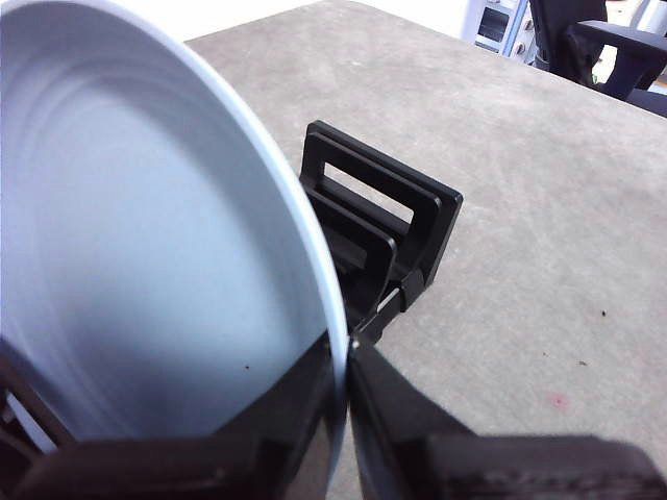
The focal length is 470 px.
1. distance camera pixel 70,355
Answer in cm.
about 18cm
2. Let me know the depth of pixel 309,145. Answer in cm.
about 33cm
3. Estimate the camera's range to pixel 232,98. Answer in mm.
about 110mm
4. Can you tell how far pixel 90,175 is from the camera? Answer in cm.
about 16cm
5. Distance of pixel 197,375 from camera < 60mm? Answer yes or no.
no
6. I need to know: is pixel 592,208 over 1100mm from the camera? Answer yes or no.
no
